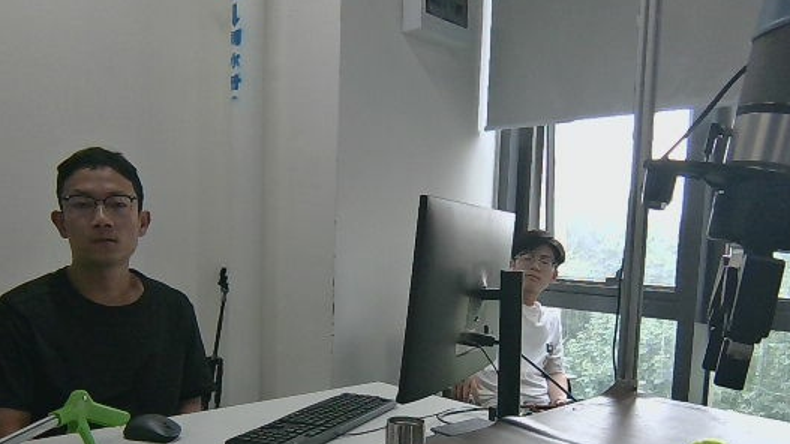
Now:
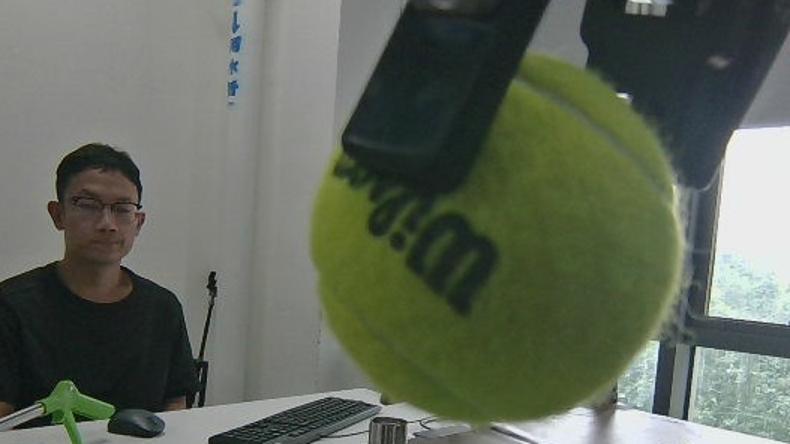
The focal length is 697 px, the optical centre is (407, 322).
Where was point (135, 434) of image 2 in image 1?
[152, 439]
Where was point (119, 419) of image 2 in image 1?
[135, 425]
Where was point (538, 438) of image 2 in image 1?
[559, 432]
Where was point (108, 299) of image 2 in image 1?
[120, 302]
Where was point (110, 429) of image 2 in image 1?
[126, 436]
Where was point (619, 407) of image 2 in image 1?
[640, 395]
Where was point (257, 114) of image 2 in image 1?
[260, 108]
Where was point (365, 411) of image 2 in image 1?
[381, 407]
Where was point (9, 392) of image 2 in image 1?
[24, 400]
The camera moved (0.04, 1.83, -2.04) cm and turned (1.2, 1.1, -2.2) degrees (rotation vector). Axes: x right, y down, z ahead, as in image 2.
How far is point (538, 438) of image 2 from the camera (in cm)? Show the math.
Match in image 1: (559, 432)
Lens distortion: small
Corrected for the turn = (559, 432) rotated by (-1.2, -1.1, 2.2) degrees = (541, 452)
Shift in y = 452 - 438 = 14 px
Pixels from centre = 452 - 322 = 130 px
Depth = (focal length * move down - pixels from centre * move ahead) / shift = (697 * 1.83 - 130 * (-2.04)) / 14 = (1275.51 - (-265.2)) / 14 = 1540.71 / 14 = 110.1 cm
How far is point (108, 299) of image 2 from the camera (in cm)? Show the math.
Match in image 1: (120, 302)
Lens distortion: small
Corrected for the turn = (120, 302) rotated by (-1.2, -1.1, 2.2) degrees = (105, 305)
Shift in y = 305 - 299 = 6 px, too small to triangulate
Estimated depth ~ 163.1 cm
